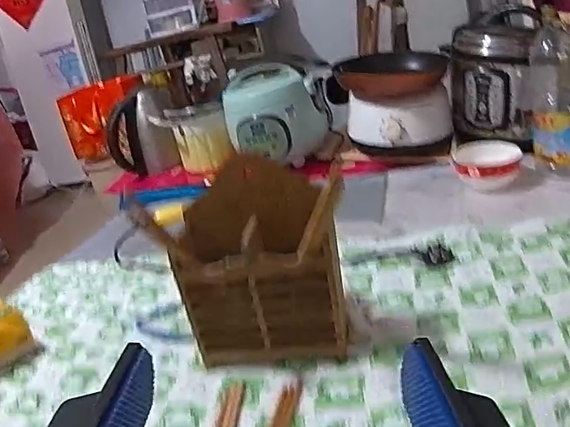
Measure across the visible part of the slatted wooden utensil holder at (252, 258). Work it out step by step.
Real size ≈ 19.5 cm
Opposite edges: (233, 158), (246, 362)
Size in pixels = sqrt((246 - 233)^2 + (362 - 158)^2) = 204 px
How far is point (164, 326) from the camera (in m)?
0.57
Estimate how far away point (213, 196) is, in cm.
47.1
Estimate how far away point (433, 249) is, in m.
0.58
